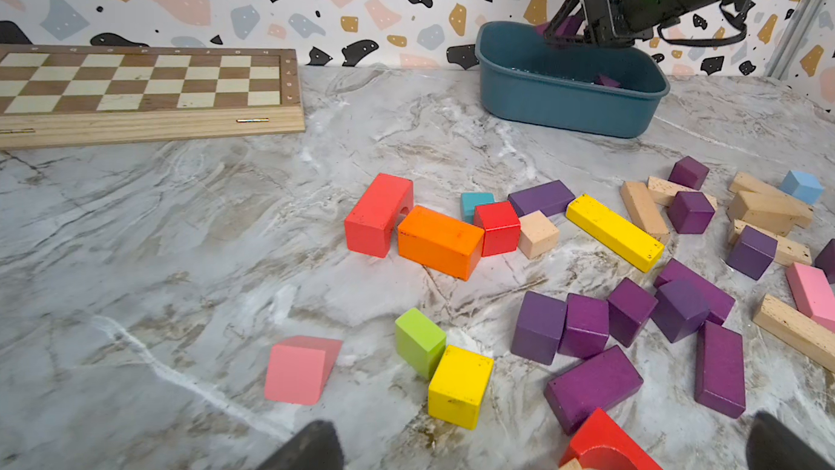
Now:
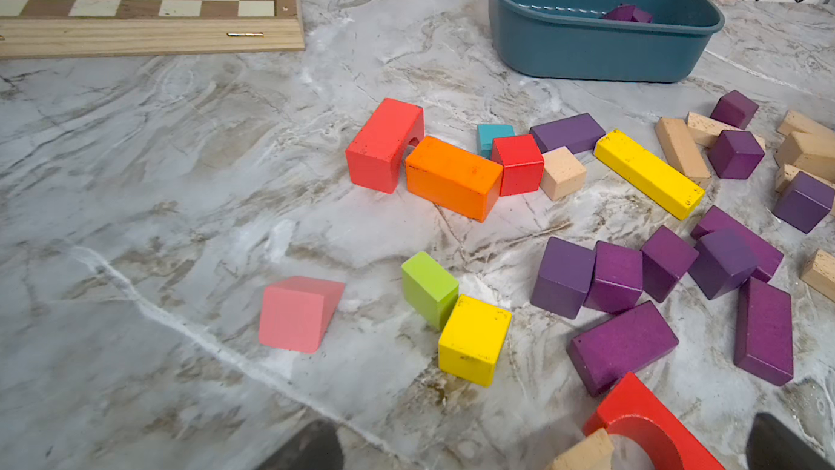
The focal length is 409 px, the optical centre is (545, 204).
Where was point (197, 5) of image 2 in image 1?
[211, 97]
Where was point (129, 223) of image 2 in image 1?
[145, 293]
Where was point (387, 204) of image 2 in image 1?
[380, 267]
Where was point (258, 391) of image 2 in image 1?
[263, 442]
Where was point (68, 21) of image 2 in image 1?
[95, 115]
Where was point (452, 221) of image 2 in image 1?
[439, 281]
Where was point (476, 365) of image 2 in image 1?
[462, 407]
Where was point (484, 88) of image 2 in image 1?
[467, 160]
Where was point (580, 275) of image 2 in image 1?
[554, 324]
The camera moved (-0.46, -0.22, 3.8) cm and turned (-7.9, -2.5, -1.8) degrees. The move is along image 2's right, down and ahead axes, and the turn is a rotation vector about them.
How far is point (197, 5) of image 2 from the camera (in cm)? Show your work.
Match in image 1: (211, 97)
Lens distortion: small, but non-square pixels can throw off triangulation
Depth by eye ≈ 32.0 cm
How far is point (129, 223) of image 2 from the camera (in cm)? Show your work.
Match in image 1: (145, 293)
Lens distortion: small
Without the rotation = (145, 293) rotated by (7.9, 2.5, 1.8) degrees = (183, 221)
Parallax in x = 183 - 129 = 54 px
Pixels from centre = 183 - 545 = -362 px
Depth = (focal length · move right - pixels from centre · move ahead) / parallax = (409 · (-0.46) - (-362) · 3.8) / 54 = (-188.14 - (-1375.6)) / 54 = 1187.46 / 54 = 22.0 cm
